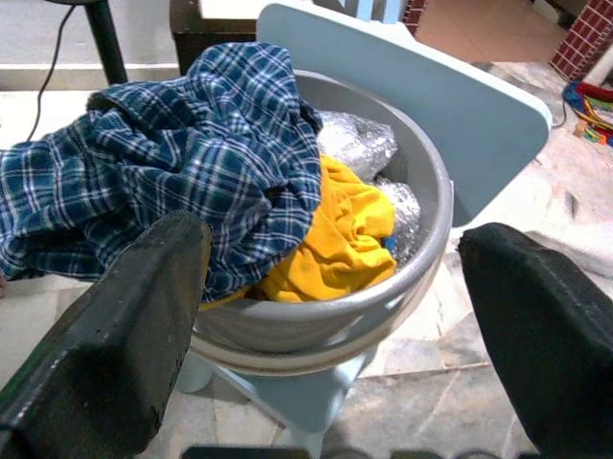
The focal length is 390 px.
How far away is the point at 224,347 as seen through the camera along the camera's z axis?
1.157 ft

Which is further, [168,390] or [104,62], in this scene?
[104,62]

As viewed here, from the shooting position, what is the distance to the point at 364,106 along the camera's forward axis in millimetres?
465

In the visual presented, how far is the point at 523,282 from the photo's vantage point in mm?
76

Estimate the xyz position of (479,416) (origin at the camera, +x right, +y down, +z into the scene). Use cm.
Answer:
(37.4, 40.9, 83.2)

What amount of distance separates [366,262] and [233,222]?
4.86 inches

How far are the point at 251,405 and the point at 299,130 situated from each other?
65.3 centimetres

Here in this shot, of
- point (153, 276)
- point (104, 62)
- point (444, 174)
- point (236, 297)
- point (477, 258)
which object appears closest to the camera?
point (153, 276)

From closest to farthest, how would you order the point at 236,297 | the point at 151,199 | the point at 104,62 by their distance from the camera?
the point at 151,199
the point at 236,297
the point at 104,62

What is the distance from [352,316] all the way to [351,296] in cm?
1.7

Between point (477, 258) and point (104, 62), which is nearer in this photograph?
point (477, 258)

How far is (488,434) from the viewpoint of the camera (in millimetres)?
809

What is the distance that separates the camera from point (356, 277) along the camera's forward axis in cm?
32.3

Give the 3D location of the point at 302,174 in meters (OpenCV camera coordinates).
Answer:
(-0.002, -0.040, 0.307)

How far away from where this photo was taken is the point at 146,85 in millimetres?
279

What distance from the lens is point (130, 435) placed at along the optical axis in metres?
0.068

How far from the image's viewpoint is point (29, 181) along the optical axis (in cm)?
26.3

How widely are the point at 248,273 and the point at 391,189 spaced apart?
0.198 meters

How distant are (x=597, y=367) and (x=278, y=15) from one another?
1.706ft

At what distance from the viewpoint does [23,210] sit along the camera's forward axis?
0.253m

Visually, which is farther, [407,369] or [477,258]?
[407,369]

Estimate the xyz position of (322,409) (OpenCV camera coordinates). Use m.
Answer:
(0.024, 0.255, 0.540)

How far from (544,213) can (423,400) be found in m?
0.770
